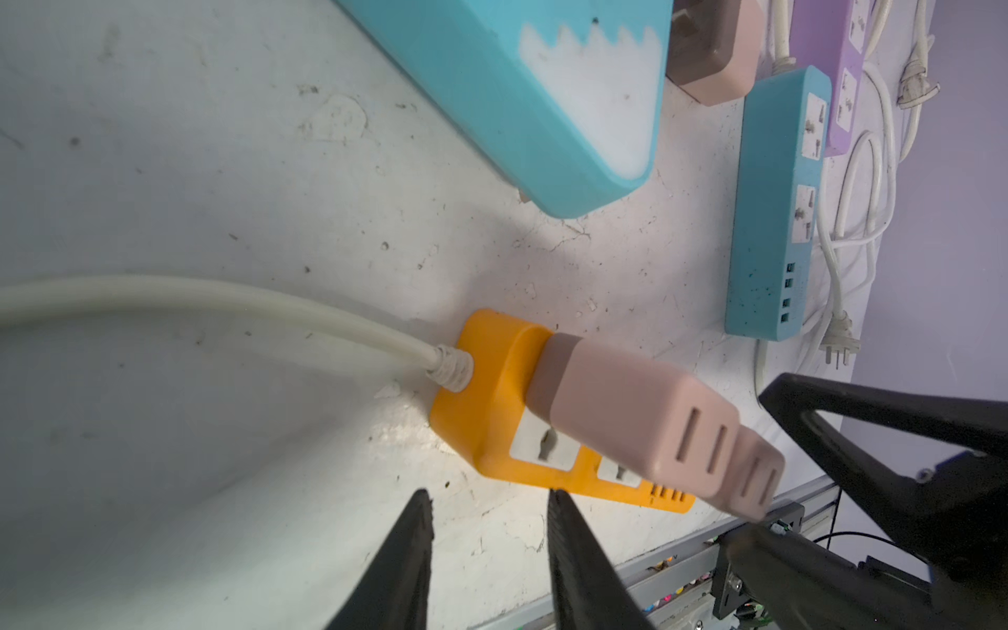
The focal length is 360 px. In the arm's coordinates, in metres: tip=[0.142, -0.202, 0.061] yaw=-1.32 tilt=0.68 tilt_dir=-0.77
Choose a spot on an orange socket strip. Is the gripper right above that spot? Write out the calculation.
Orange socket strip: at (474, 416)
Going straight down, the gripper lands at: (423, 442)
Offset right in the image: about 0.005 m
Offset up in the image: about 0.017 m
Image right, in the arm's axes = (cos(yaw), sin(yaw)) = (cos(-1.32), sin(-1.32)) = (0.248, -0.969)
Image up, in the arm's axes = (-sin(yaw), cos(yaw)) = (0.969, 0.248)
Move = offset right * image right + offset up * image up = 0.005 * (0.248, -0.969) + 0.017 * (0.969, 0.248) = (0.018, -0.001) m
Target = tip + move = (0.142, -0.202) + (0.018, -0.001) = (0.160, -0.203) m
Distance to move = sqrt(0.018^2 + (-0.001)^2) = 0.018 m
Lined up (within 0.02 m)? 0.018 < 0.02, so yes
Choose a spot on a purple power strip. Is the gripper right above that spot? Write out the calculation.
Purple power strip: at (831, 24)
Going straight down, the gripper lands at: (423, 442)
Offset right in the image: about 0.283 m
Offset up in the image: about 0.209 m
Image right, in the arm's axes = (cos(yaw), sin(yaw)) = (cos(-1.32), sin(-1.32)) = (0.248, -0.969)
Image up, in the arm's axes = (-sin(yaw), cos(yaw)) = (0.969, 0.248)
Move = offset right * image right + offset up * image up = 0.283 * (0.248, -0.969) + 0.209 * (0.969, 0.248) = (0.273, -0.222) m
Target = tip + move = (0.142, -0.202) + (0.273, -0.222) = (0.415, -0.424) m
Distance to move = sqrt(0.273^2 + (-0.222)^2) = 0.352 m
Lined up (within 0.02 m)? 0.352 >= 0.02, so no
